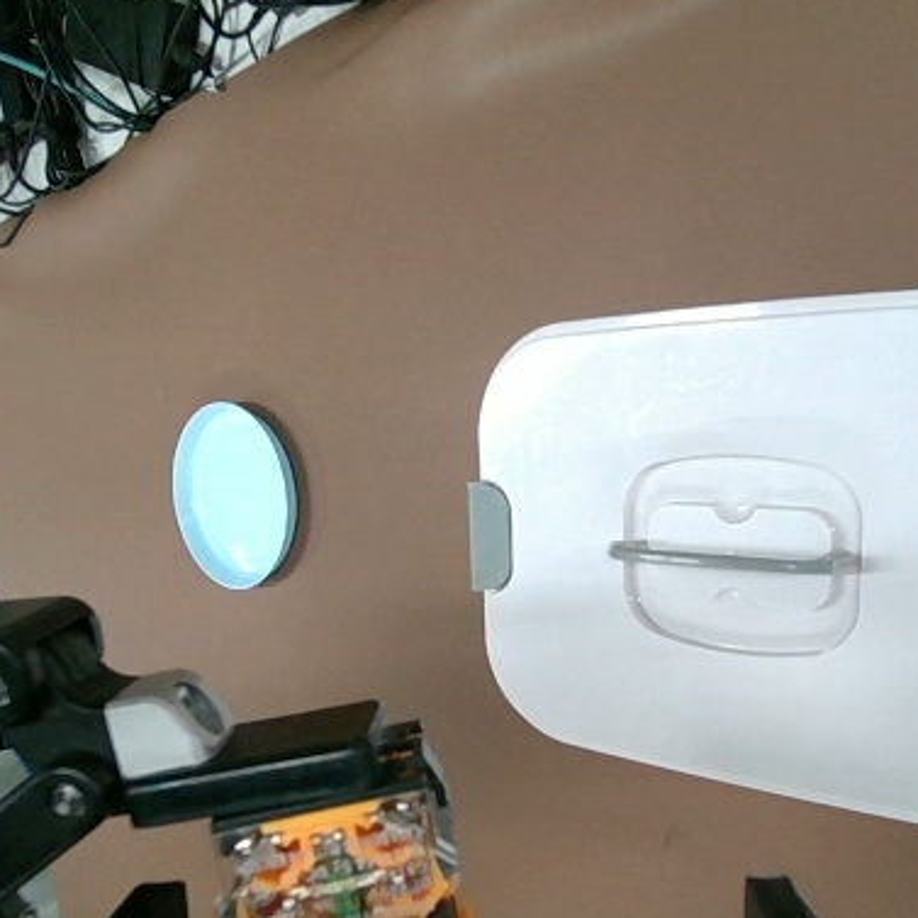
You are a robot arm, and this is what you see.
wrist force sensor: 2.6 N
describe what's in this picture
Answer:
A brown surface with a light blue round dish, a white lidded container with a grey handle, a black robot arm by an orange-trimmed clear pack at the bottom, and tangled cables in the top left corner.
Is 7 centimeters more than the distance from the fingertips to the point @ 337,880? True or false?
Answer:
True.
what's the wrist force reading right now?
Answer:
The wrist force sensor reads 2.6 N.
